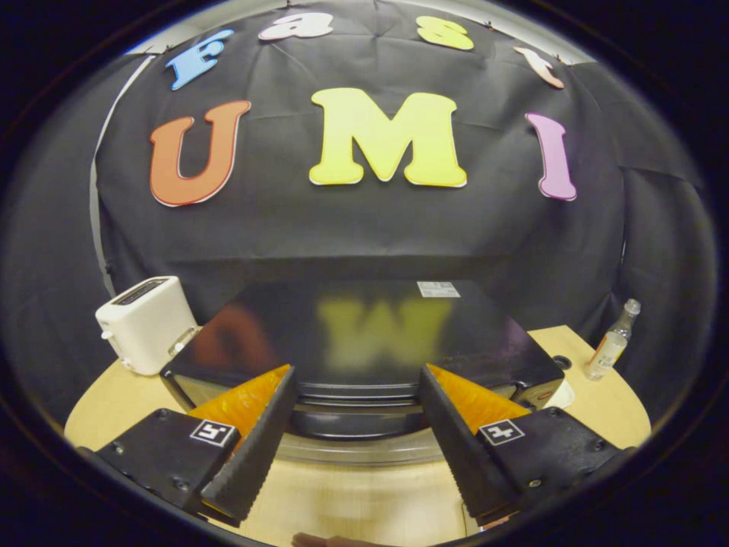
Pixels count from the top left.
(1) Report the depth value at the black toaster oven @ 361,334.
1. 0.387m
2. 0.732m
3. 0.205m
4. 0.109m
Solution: 3
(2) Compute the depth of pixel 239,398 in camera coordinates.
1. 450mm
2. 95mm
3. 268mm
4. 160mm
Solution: 2
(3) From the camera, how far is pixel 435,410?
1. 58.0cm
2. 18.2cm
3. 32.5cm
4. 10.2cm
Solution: 4
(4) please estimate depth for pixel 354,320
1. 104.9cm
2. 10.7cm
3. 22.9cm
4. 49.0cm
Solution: 3
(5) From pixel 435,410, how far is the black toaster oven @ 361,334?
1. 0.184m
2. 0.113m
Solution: 2
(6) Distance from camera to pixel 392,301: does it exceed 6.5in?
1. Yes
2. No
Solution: 1
